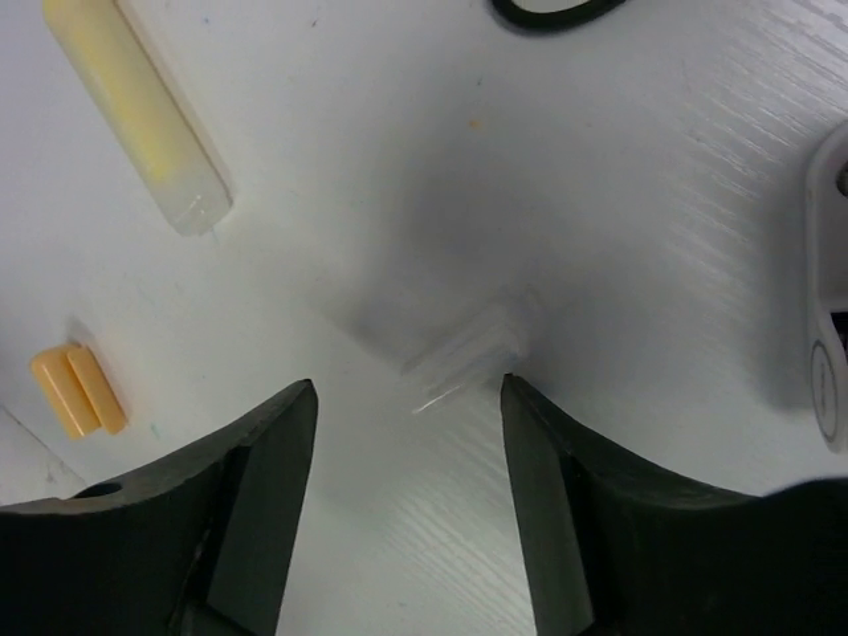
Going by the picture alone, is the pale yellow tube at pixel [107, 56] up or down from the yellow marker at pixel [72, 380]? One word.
up

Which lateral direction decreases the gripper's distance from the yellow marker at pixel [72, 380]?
left

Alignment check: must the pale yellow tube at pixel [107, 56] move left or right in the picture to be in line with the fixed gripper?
right

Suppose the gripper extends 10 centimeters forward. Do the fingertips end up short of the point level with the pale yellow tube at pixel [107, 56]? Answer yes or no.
no

